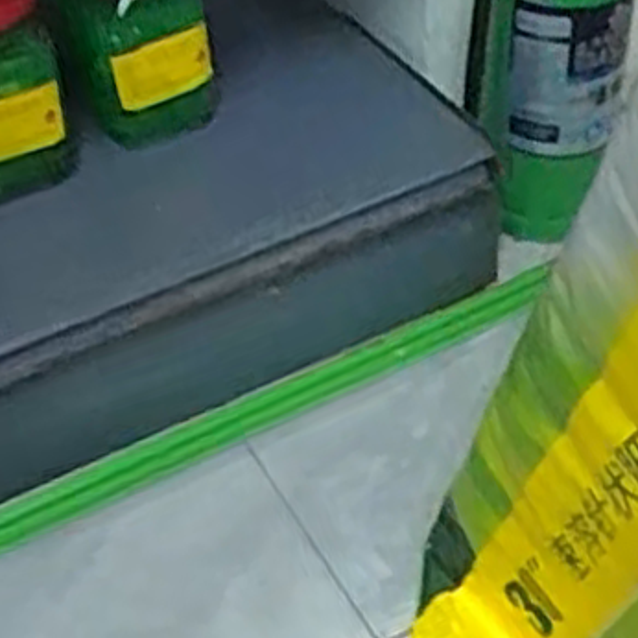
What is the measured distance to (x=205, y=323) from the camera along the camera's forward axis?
36.61 inches

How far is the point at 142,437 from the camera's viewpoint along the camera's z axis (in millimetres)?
1003

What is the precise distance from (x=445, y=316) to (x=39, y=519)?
38.1 centimetres

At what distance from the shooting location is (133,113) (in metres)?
1.00

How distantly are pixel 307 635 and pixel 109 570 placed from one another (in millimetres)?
156

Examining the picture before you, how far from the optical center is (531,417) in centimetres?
73.9

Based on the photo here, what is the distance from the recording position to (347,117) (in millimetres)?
968

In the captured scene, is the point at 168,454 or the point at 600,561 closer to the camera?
the point at 600,561

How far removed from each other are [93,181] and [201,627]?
0.34 meters

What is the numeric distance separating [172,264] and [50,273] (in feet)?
0.29

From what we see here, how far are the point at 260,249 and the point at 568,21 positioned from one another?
1.066 feet

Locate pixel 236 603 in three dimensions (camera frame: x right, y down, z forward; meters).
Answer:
(-0.058, 0.203, 0.891)

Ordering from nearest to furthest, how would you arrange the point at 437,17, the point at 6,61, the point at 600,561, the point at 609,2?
the point at 600,561 → the point at 6,61 → the point at 609,2 → the point at 437,17

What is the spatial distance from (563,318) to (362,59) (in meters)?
0.37

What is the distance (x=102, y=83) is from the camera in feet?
3.15

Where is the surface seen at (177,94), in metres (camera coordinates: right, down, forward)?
(-0.115, -0.183, 1.000)

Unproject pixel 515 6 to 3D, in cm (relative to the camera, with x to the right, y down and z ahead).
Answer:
(16.3, -25.9, 100.3)

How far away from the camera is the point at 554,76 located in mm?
1037

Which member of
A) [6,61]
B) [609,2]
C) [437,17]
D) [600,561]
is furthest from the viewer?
[437,17]

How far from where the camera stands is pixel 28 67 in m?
0.91

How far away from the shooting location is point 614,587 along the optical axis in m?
0.73

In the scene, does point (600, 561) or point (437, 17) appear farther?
point (437, 17)
